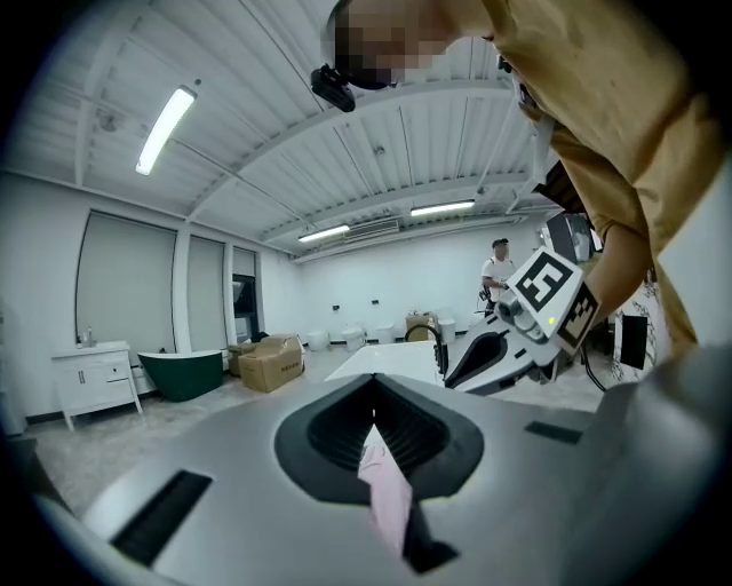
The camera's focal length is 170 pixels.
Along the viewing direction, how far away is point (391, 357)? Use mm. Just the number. 1604
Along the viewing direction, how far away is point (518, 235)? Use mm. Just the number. 3423
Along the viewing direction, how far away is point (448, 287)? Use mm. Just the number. 3890
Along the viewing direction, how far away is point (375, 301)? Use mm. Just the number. 4345
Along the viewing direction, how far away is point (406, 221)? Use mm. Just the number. 3909
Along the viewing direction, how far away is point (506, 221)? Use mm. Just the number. 3366
